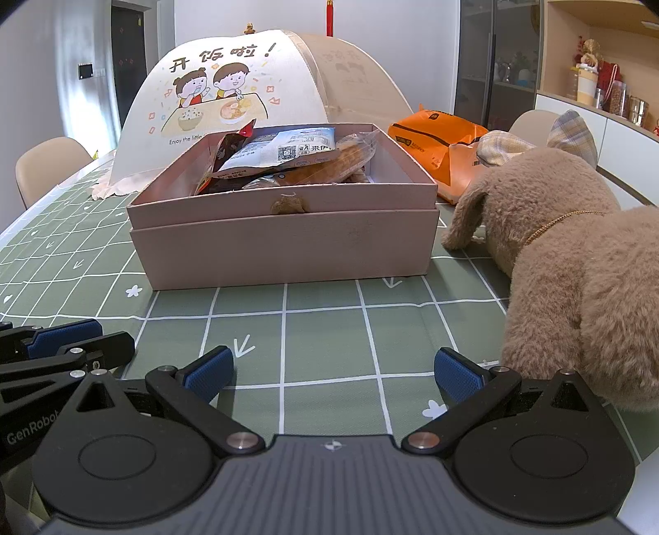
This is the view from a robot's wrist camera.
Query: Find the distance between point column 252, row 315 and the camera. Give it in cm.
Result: 18.2 cm
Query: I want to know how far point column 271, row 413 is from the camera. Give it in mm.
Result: 131 mm
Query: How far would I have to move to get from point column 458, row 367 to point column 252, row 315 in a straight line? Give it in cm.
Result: 12.3 cm
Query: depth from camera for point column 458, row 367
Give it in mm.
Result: 108 mm
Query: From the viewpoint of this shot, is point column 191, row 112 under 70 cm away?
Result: Yes
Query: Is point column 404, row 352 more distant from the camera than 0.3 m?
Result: No
